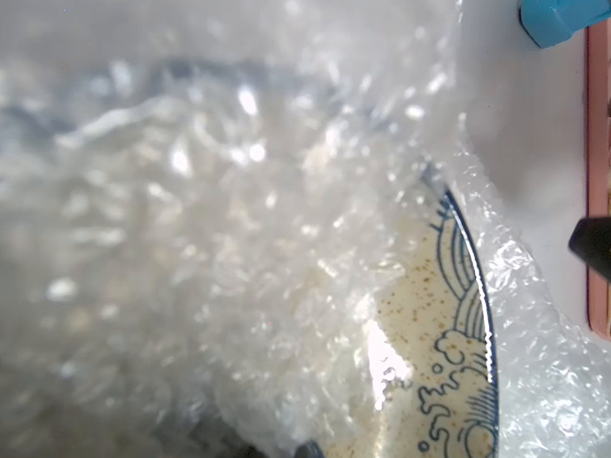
1. What's the camera depth reading for the plate near column 429, row 373? Answer in a sentence.
The photo places the plate near column 429, row 373 at a depth of 13.6 centimetres.
2. How much farther into the scene does the point at column 525, row 71 lie than the point at column 440, row 267? Answer in a sentence.
Depth-wise, the point at column 525, row 71 exceeds the point at column 440, row 267 by 13.6 centimetres.
3. Could you estimate how far the point at column 488, row 364 is from the camera? Answer in a sentence.
The distance between the lens and the point at column 488, row 364 is 13.3 centimetres.
